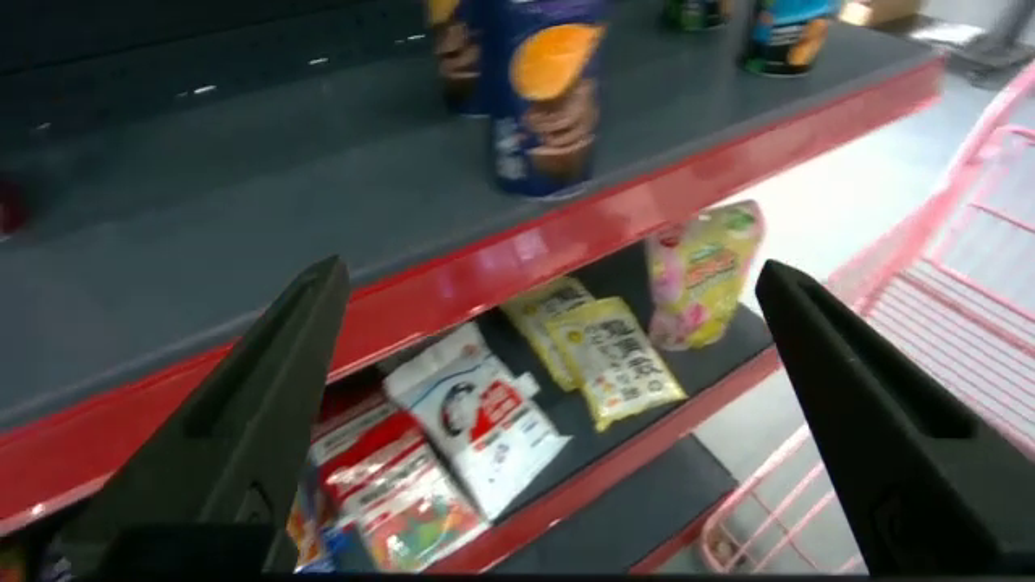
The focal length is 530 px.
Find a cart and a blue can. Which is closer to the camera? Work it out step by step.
Cart: at (946, 301), depth: about 73.9 cm
Blue can: at (547, 31), depth: about 26.6 cm
Compare the depths: 26.6 < 73.9
Closer to the camera: blue can
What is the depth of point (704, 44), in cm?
52.3
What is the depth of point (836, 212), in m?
1.901
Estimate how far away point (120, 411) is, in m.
0.247
